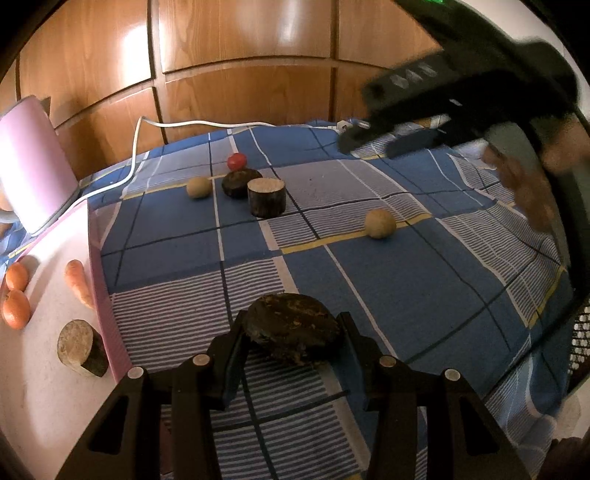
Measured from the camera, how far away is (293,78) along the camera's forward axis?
0.385 m

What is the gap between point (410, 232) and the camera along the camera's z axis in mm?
190

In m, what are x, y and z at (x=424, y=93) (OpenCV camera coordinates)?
(0.060, -0.074, 0.070)

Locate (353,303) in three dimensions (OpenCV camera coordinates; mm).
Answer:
(38, 29, 138)

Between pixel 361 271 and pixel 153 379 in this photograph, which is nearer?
pixel 153 379

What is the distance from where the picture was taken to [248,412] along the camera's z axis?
0.090 meters

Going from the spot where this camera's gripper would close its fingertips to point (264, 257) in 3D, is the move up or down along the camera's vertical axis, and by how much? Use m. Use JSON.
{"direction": "up", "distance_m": 0.035}

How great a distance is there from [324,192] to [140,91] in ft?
1.442

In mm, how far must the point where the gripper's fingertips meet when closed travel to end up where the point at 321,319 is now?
37

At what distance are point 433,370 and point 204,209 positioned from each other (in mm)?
235

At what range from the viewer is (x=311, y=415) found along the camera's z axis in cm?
8.9

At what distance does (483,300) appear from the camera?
130mm

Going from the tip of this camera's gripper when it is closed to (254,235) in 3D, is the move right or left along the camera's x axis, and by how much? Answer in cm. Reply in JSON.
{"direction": "left", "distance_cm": 3.2}

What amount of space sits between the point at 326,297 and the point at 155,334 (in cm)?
11.3

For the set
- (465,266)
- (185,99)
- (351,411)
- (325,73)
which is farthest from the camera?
(325,73)

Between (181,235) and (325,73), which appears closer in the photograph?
(181,235)

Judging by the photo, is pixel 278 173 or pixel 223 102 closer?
pixel 278 173

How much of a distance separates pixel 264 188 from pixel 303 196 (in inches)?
2.06

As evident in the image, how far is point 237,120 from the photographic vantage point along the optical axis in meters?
0.417

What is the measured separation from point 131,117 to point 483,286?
617 mm

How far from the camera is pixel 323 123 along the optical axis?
1.521 ft

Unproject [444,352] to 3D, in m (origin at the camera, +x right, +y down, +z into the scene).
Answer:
(0.092, 0.058, 0.107)

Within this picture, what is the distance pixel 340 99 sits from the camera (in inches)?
17.73

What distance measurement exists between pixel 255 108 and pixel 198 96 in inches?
5.02

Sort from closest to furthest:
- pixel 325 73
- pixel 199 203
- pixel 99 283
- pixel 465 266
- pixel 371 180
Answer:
pixel 99 283
pixel 465 266
pixel 199 203
pixel 371 180
pixel 325 73

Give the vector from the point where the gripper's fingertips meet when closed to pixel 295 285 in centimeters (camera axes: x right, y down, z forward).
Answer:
(0.2, -1.6, 1.8)

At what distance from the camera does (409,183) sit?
26.2cm
